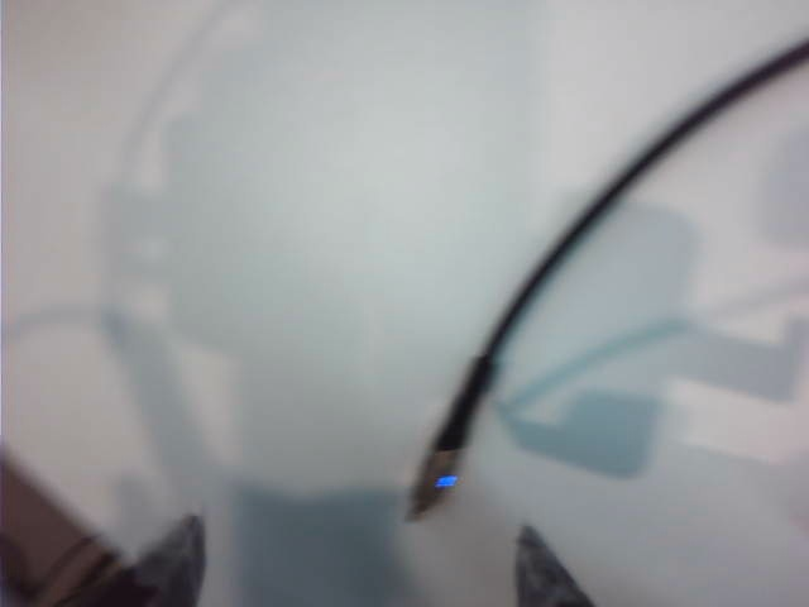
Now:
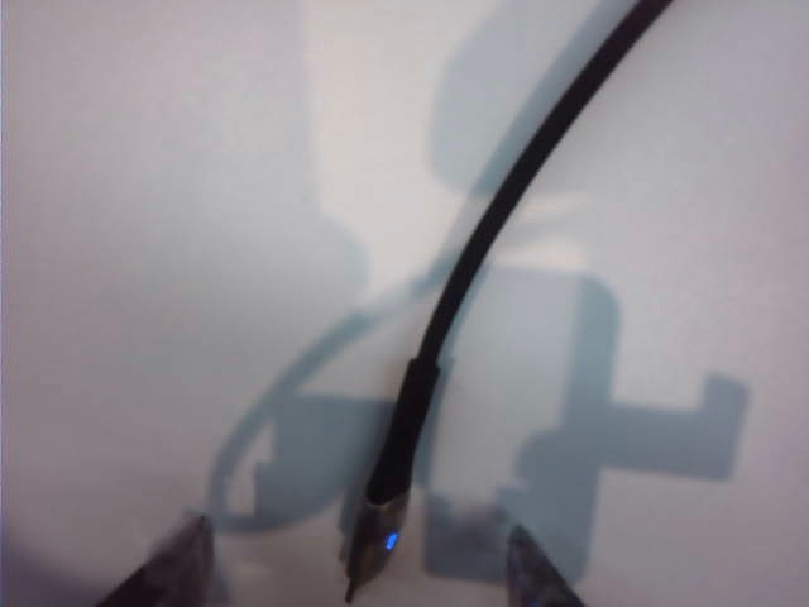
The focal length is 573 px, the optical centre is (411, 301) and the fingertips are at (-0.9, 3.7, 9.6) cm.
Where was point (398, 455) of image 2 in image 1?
[457, 424]
